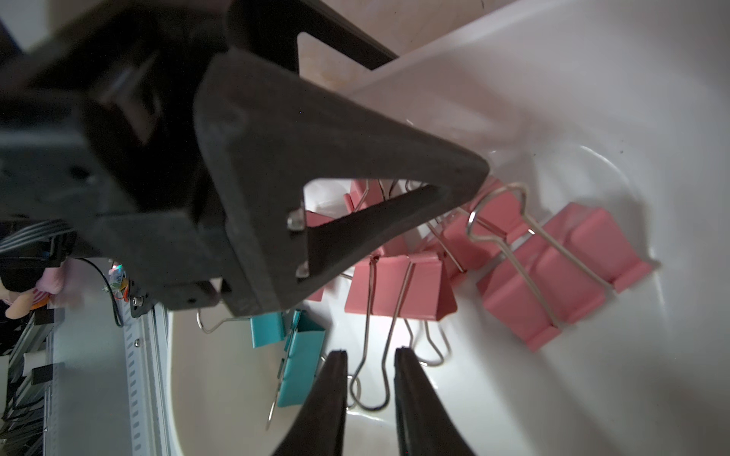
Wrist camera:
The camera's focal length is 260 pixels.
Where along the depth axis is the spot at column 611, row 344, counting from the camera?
~0.099m
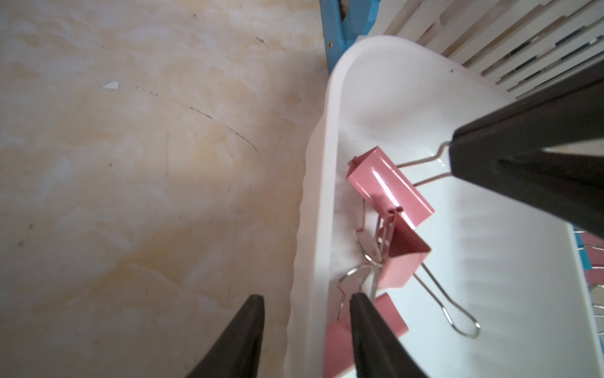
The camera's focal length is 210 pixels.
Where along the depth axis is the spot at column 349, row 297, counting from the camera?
~0.136m
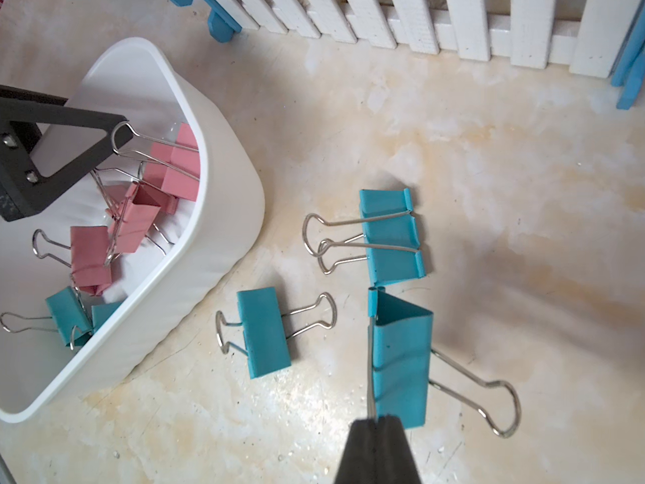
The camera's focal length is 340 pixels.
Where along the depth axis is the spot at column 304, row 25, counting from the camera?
~0.247m
